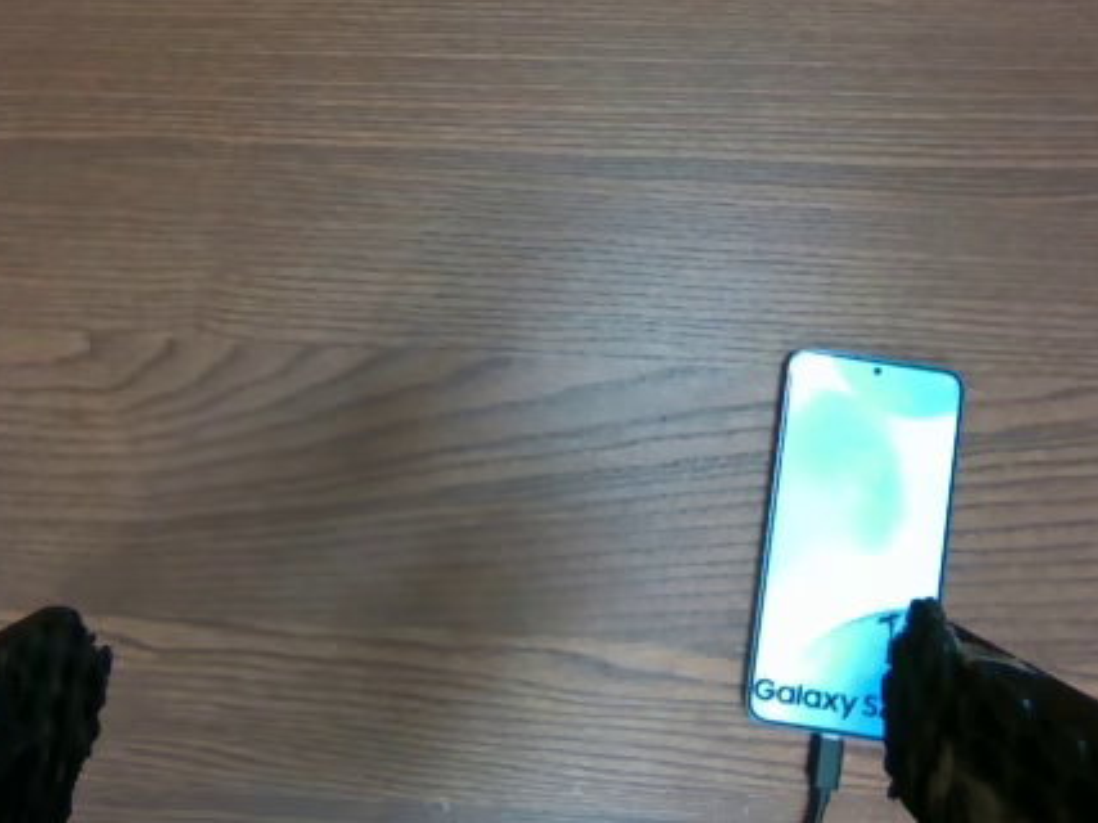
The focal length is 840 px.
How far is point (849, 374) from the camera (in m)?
0.356
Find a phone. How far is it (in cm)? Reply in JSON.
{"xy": [870, 410], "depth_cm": 35.5}
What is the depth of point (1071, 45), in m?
0.375
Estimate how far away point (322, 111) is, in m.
0.377
